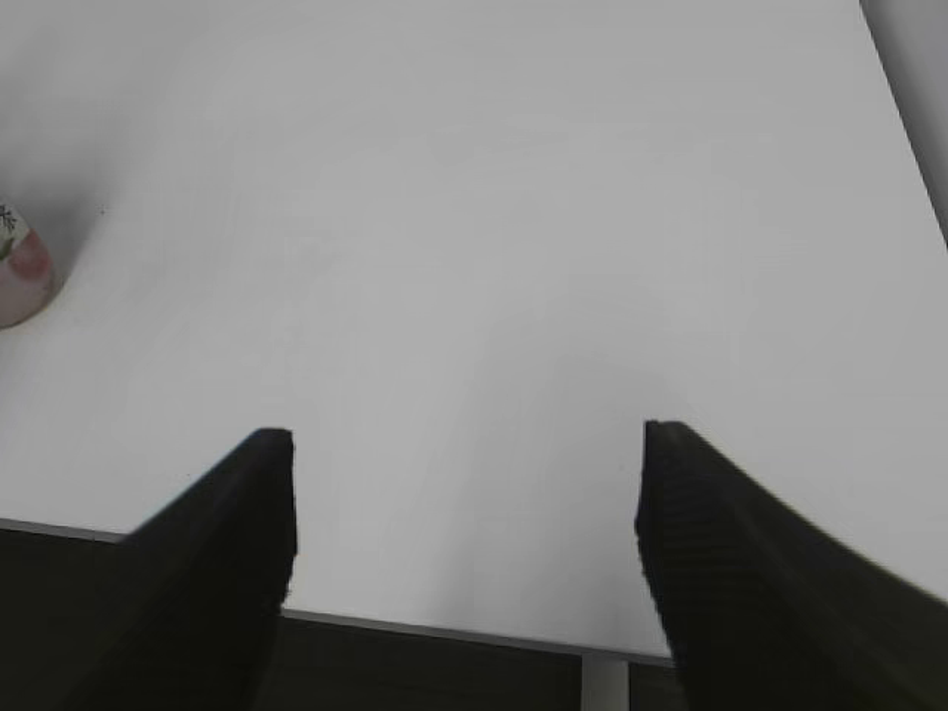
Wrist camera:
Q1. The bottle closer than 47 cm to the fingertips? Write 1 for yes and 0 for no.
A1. 1

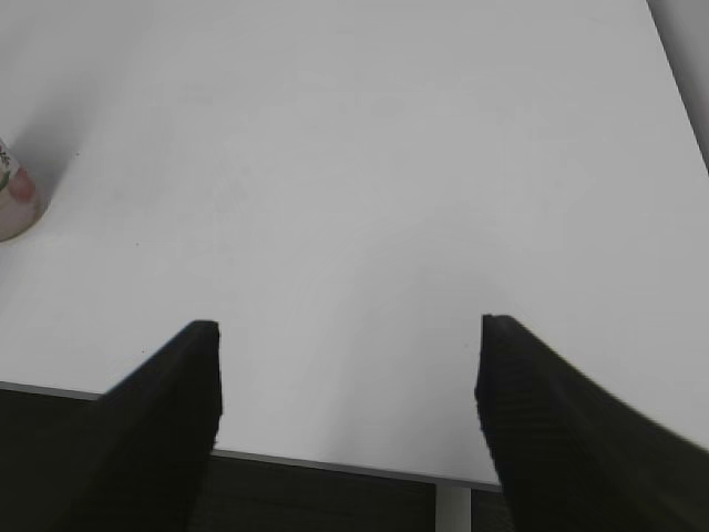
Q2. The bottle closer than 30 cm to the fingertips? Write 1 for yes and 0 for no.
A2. 0

